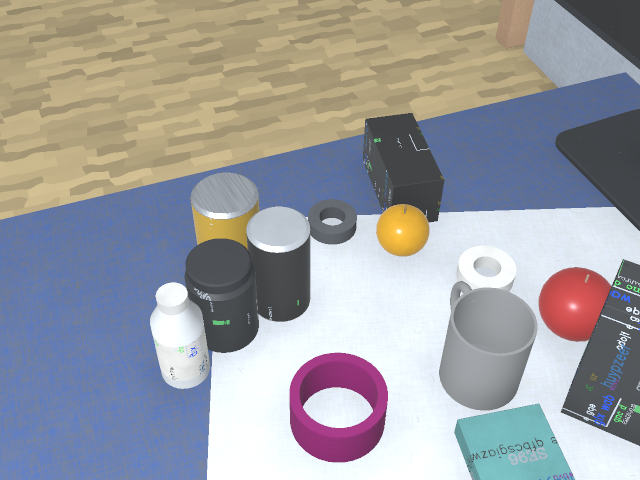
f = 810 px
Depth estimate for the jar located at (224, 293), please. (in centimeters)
79.5
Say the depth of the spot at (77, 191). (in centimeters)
215.8
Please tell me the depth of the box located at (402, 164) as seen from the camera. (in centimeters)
97.5
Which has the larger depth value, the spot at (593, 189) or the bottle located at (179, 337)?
spot at (593, 189)
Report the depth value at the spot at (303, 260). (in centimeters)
83.8
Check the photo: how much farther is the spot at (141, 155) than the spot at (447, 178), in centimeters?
119.7
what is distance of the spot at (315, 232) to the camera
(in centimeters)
97.6
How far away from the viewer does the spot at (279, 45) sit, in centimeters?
265.0
